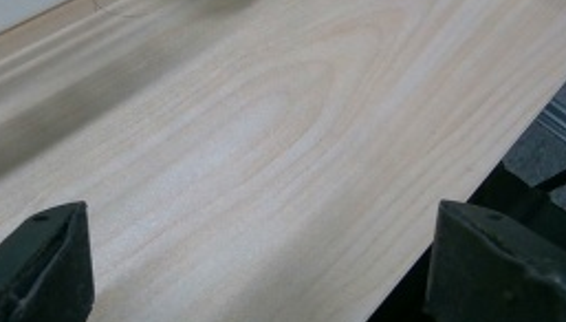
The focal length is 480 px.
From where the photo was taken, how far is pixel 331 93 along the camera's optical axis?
6.44 inches

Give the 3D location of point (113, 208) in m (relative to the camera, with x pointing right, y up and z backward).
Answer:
(-0.045, -0.012, -0.121)

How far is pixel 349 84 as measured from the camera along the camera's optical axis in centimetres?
16.8

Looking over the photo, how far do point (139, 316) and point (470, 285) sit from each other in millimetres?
72

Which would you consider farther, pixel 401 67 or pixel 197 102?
pixel 401 67

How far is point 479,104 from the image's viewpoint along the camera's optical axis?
179 mm

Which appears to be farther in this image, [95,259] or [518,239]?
[95,259]

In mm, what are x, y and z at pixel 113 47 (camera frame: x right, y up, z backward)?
(-54, 36, -150)

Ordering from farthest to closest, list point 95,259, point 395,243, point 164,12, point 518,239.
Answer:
point 164,12 → point 395,243 → point 95,259 → point 518,239

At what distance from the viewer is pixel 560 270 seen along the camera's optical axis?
0.236ft

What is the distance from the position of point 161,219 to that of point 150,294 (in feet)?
0.067

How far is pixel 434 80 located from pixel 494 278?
0.366 ft

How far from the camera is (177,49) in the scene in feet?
0.514

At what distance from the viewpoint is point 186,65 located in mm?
154

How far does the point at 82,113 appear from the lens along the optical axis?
0.134 m

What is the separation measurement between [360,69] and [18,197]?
11.8cm

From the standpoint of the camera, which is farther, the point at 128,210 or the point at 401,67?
the point at 401,67

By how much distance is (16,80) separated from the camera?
0.134 m

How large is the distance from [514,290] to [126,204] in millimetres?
90

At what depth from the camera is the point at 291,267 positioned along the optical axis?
0.126m

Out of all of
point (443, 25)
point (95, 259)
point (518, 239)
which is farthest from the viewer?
point (443, 25)

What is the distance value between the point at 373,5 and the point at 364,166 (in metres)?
0.076

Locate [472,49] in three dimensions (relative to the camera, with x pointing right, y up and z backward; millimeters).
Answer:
(71, 42, -194)
